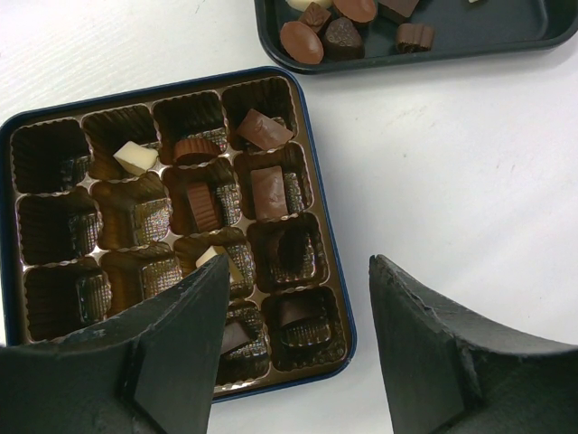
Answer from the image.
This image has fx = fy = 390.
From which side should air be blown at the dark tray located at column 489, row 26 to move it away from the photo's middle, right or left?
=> Left.
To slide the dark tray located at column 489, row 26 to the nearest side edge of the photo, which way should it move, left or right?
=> Right.
